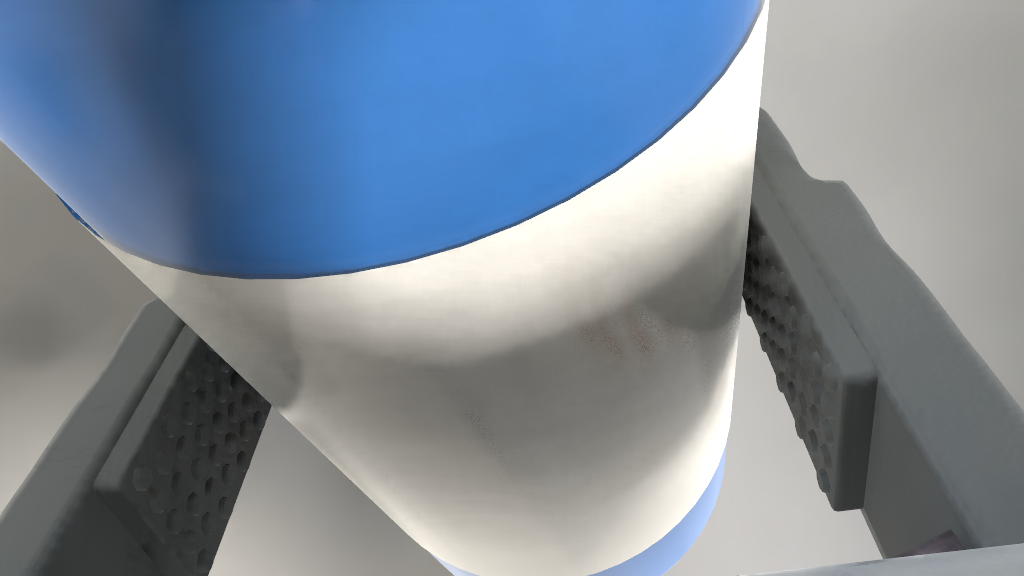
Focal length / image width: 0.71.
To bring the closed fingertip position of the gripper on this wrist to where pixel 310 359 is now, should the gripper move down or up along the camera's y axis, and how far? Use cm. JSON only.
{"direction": "down", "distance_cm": 2.6}

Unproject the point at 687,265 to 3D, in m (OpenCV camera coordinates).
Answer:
(0.018, -0.002, 0.077)

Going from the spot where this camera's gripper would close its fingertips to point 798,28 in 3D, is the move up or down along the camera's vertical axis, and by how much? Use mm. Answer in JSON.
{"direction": "up", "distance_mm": 129}

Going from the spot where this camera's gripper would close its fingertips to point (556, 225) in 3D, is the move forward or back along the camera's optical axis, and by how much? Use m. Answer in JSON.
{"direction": "back", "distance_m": 0.086}

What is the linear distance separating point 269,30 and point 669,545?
5.21 inches

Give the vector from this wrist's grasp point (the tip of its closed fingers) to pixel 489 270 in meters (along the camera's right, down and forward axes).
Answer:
(0.001, 0.018, -0.085)

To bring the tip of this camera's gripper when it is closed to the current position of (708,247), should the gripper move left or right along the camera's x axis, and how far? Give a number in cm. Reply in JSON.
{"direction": "right", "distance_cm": 2.4}

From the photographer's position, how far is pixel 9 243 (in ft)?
0.489

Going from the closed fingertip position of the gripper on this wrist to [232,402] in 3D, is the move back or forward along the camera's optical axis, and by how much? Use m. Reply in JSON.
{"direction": "back", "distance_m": 0.035}

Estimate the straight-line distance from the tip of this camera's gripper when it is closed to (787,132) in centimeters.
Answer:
32.9

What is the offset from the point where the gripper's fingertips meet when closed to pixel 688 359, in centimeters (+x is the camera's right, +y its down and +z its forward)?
(2.5, 2.8, -5.2)

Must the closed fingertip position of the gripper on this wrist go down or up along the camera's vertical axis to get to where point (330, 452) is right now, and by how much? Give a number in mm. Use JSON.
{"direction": "down", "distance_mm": 42}

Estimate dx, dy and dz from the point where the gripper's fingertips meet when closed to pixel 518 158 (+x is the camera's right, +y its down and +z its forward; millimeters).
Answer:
(4, 10, -92)

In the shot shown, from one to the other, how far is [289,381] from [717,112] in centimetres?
5.0

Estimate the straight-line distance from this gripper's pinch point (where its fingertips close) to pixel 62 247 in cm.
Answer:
9.4

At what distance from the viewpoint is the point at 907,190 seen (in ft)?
1.263

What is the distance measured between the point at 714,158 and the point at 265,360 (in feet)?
0.158

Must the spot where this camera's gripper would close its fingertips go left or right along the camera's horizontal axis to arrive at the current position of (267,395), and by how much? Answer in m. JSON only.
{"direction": "left", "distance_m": 0.027}

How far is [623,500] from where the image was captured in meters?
0.112

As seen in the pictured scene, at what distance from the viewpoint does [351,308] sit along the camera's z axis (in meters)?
0.062
